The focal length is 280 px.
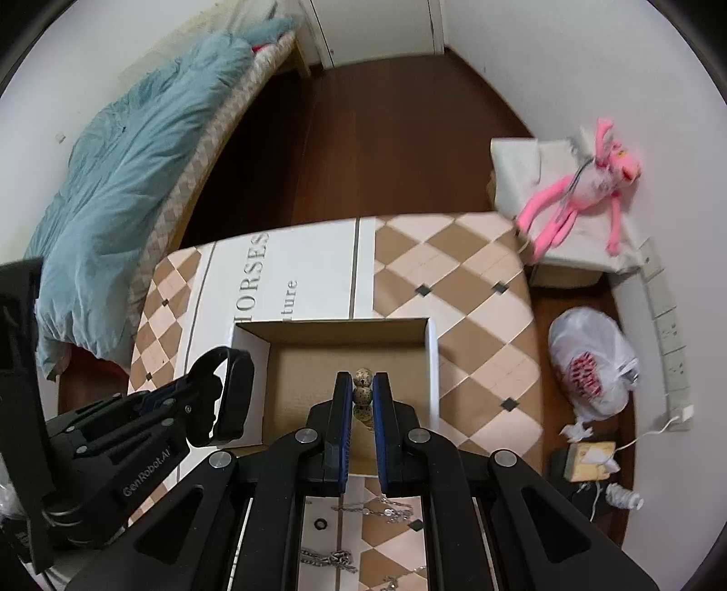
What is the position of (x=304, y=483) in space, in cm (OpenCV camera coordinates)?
(-1.5, 4.6, 6.3)

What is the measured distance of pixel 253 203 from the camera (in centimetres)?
106.1

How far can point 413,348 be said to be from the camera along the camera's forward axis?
27.0 cm

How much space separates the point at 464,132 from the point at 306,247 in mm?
1100

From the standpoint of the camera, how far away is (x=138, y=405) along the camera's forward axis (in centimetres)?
12.8

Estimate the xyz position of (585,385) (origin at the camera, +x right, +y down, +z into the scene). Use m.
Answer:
(0.470, 0.160, 0.434)

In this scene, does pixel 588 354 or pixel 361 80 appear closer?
pixel 588 354

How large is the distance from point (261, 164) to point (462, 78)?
1.322 m

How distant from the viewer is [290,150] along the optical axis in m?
1.159

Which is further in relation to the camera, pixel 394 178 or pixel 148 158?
pixel 394 178

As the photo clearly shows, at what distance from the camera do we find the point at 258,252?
359mm

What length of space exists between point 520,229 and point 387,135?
97.1 cm

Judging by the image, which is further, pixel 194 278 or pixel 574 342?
pixel 574 342

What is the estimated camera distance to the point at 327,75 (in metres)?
1.498

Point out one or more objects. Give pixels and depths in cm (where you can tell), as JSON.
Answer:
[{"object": "beaded bracelet", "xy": [362, 393]}, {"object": "pink plush toy", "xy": [586, 191], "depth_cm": 47.5}, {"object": "blue quilt", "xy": [114, 205]}, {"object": "small dark ring", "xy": [321, 524]}]

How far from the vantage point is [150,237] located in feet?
1.493

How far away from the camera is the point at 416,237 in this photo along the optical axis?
1.044 feet

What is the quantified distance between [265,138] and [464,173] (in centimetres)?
106.0
